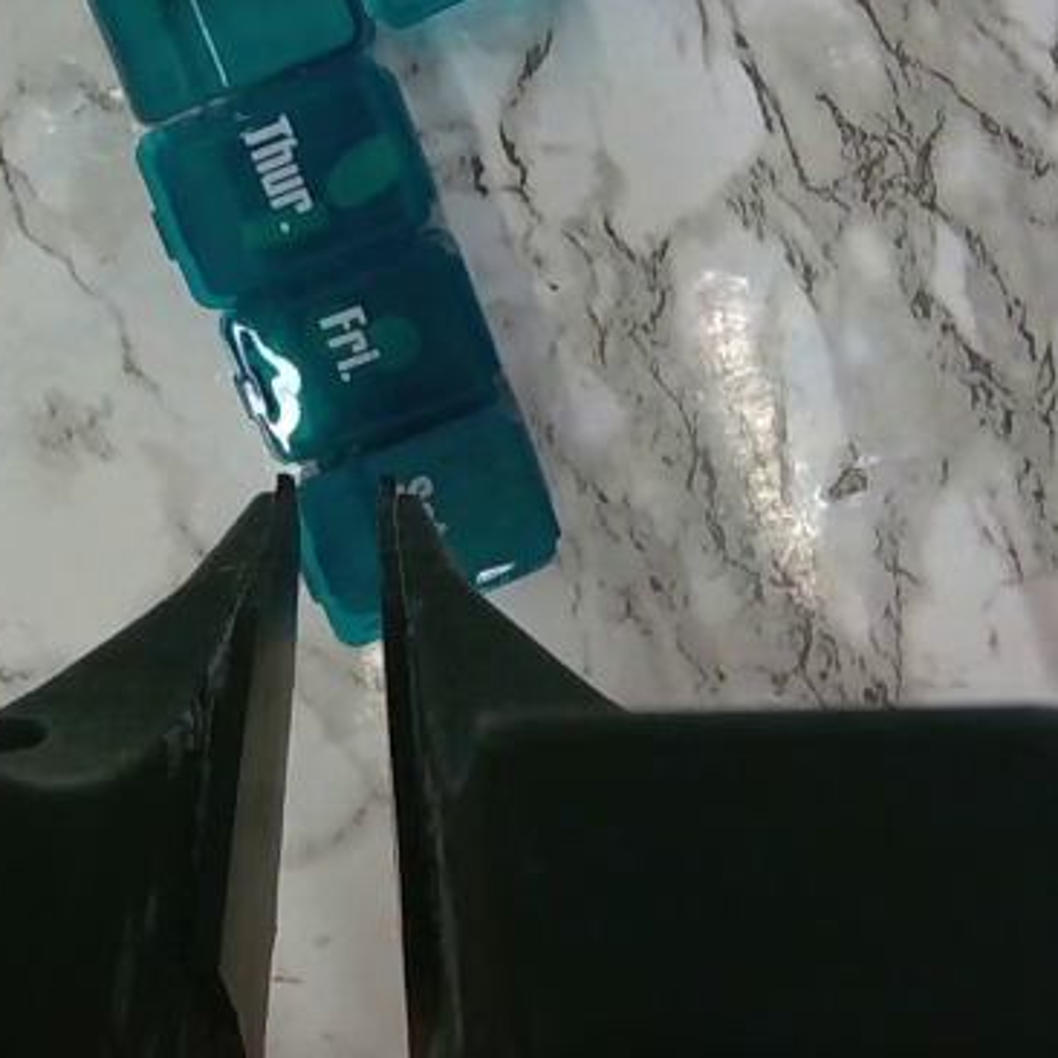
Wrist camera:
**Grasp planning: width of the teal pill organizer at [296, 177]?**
2.9 cm

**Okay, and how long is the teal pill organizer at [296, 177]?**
4.2 cm

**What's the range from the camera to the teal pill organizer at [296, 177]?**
17.2 cm

